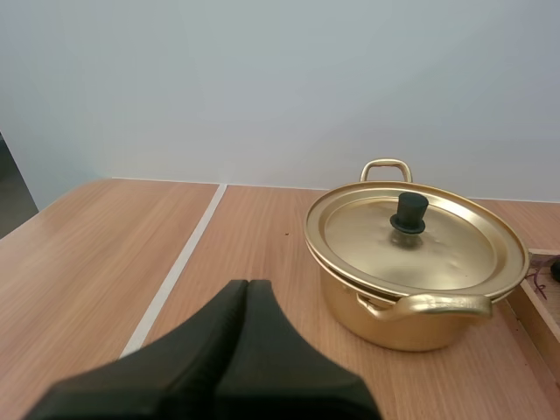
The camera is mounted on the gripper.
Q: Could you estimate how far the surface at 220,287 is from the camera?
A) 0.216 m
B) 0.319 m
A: B)
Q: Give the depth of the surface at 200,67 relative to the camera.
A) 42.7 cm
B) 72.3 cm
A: A)
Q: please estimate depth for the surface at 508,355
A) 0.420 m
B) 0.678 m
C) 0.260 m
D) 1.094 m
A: C)
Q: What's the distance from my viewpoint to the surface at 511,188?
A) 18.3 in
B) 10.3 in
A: A)
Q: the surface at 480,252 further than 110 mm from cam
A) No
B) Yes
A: B)
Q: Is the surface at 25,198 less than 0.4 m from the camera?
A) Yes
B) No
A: B)
